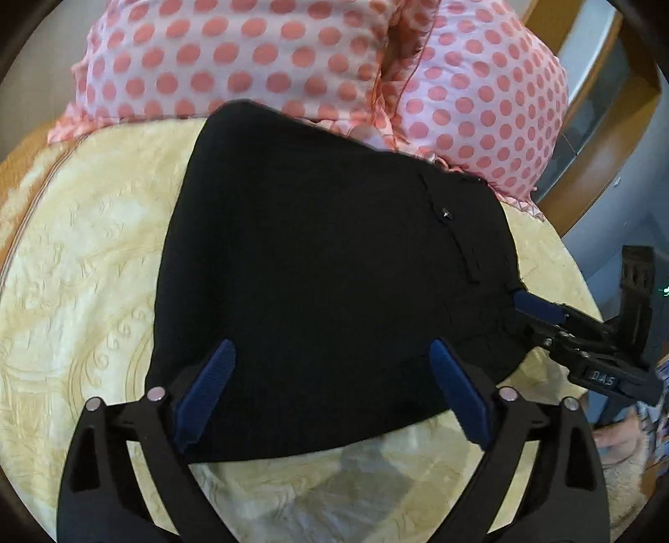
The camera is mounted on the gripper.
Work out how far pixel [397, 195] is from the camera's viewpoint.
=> 196 millimeters from the camera.
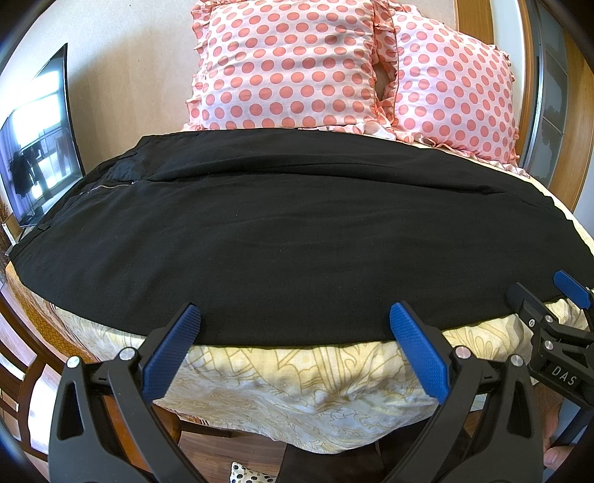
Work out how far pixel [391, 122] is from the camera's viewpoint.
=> 468 millimeters from the camera.
